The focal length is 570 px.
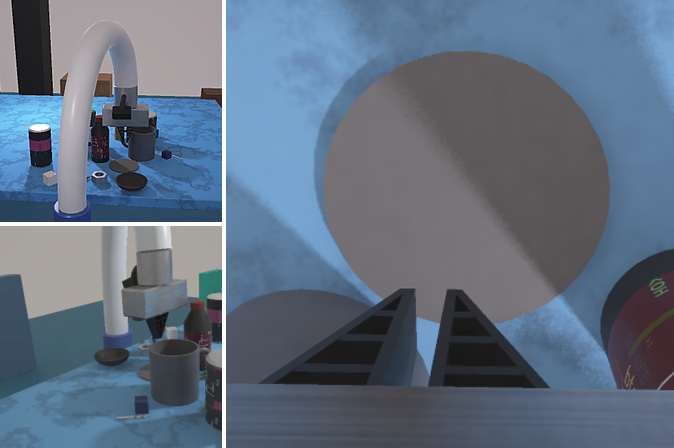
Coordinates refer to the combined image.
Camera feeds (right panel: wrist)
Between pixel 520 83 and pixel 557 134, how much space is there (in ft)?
0.06

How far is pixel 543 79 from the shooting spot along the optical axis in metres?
0.17

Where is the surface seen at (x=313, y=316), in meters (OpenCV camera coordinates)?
(-0.044, 0.030, 0.186)

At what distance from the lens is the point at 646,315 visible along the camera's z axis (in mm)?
165

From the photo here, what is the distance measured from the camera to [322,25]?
17.2 cm

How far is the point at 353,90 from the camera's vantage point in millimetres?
178

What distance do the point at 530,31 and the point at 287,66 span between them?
7.4 cm

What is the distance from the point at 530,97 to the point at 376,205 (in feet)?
0.20

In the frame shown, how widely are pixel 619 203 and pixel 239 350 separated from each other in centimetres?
12.5

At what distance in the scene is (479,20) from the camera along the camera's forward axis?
16.8cm

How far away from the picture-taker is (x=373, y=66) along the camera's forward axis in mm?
175

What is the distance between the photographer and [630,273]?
18.9 cm

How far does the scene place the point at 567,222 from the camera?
0.602ft

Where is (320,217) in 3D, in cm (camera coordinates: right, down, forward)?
(-4.3, -0.2, 19.3)
